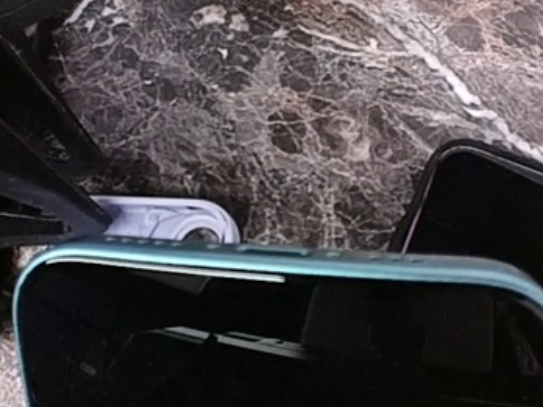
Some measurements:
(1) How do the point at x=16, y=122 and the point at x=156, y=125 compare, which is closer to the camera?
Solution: the point at x=16, y=122
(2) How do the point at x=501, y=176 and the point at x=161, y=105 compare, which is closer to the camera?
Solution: the point at x=501, y=176
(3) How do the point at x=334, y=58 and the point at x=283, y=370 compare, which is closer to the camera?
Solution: the point at x=283, y=370
